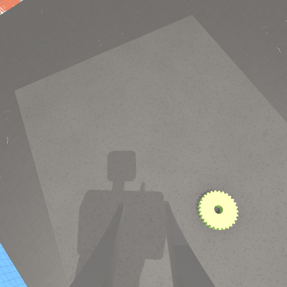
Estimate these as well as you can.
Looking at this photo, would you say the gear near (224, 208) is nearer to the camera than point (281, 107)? yes
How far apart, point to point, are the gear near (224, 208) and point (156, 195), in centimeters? 9 cm
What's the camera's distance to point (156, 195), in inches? 12 in
